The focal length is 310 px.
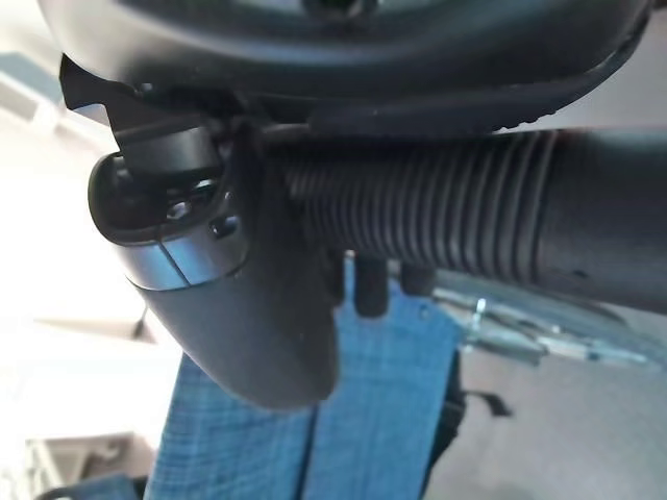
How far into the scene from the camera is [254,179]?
0.194 ft

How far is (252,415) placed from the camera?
0.549 ft

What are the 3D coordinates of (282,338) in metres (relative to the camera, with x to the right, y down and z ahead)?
(-0.011, 0.018, 0.072)

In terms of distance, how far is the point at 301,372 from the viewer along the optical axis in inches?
3.17

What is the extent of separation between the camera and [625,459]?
57.7 cm

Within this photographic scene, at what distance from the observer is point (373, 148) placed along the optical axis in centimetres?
6.7

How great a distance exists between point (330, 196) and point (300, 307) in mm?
27

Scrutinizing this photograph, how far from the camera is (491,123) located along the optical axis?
0.054 metres

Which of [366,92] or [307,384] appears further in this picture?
[307,384]

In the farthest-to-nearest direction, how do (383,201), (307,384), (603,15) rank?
(307,384), (383,201), (603,15)

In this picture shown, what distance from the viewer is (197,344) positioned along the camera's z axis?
68 millimetres

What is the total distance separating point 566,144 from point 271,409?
0.291ft

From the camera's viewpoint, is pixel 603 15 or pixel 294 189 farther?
pixel 294 189

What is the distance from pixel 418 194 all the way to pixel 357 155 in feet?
0.054

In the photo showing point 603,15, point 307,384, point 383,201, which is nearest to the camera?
point 603,15

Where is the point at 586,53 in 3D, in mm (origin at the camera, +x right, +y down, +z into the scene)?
(36, -29, 44)

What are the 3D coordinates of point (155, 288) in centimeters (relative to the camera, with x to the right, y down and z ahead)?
(-3.2, 0.5, 5.7)

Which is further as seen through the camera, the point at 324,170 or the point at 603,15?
the point at 324,170

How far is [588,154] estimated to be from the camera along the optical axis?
52 millimetres

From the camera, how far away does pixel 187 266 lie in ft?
0.179

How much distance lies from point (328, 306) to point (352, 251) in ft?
0.066

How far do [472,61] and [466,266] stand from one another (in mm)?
34

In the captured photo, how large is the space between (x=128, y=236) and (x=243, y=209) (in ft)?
0.062
